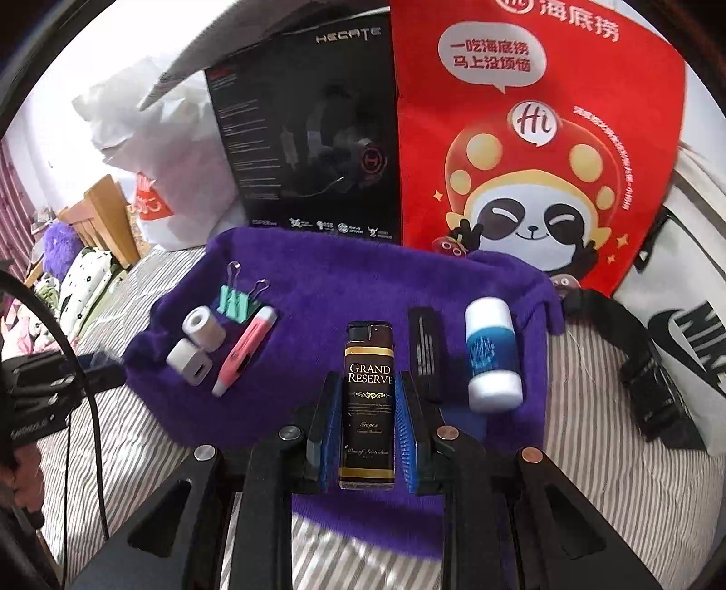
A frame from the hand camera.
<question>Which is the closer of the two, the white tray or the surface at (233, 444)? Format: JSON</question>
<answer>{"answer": null}</answer>
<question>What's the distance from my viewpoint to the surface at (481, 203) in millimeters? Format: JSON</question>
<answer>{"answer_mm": 197}</answer>
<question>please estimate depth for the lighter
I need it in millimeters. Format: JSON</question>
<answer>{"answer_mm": 112}</answer>
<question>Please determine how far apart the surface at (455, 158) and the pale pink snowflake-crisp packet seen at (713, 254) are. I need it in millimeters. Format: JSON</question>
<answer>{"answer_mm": null}</answer>
